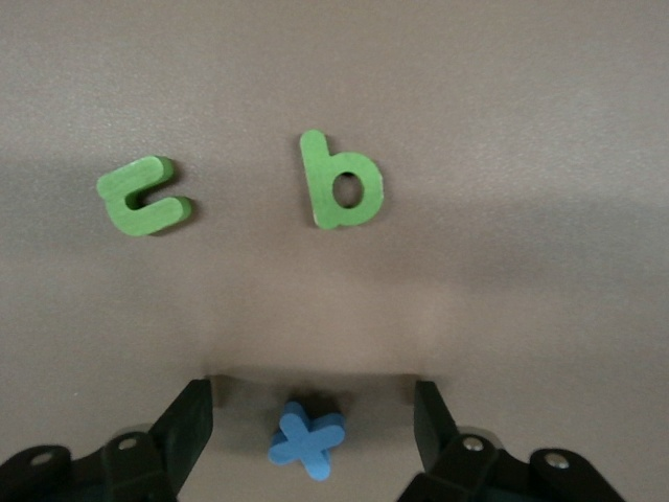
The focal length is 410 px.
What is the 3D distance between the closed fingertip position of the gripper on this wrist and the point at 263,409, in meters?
0.021

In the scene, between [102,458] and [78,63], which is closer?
[102,458]

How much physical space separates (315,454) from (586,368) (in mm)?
105

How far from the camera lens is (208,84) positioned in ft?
0.435

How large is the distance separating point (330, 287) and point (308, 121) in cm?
5.7

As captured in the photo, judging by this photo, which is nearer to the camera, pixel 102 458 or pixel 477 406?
pixel 102 458

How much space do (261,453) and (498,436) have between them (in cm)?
9.1

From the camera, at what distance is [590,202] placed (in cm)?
13.9

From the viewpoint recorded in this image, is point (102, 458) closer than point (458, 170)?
Yes

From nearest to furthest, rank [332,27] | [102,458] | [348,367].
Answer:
[102,458] < [332,27] < [348,367]

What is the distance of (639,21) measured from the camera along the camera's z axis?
0.129 meters

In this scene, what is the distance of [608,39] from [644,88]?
2.0cm

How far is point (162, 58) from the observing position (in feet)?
0.431

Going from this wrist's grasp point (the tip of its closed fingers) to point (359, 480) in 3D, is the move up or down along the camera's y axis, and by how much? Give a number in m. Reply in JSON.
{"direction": "down", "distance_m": 0.026}

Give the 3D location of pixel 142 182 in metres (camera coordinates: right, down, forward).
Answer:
(-0.064, -0.024, 0.132)

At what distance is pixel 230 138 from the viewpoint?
0.136m

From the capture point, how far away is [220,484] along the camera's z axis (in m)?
0.158

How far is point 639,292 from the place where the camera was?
14.4cm

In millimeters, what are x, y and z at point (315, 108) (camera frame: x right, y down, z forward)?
(-8, -49, 134)

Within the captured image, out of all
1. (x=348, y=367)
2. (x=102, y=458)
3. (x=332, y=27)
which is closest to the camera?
(x=102, y=458)

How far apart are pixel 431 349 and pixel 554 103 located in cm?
9.4

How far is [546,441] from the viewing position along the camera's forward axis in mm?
154

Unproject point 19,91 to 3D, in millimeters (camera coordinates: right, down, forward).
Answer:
(-106, -54, 133)

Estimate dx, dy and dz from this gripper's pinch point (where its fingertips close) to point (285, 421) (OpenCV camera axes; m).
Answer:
(-0.008, -0.002, -0.019)

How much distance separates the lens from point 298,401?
0.500ft

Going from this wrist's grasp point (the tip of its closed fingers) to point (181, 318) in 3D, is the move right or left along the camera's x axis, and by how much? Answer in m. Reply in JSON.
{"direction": "left", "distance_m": 0.047}

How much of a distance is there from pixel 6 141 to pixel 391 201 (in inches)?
5.20
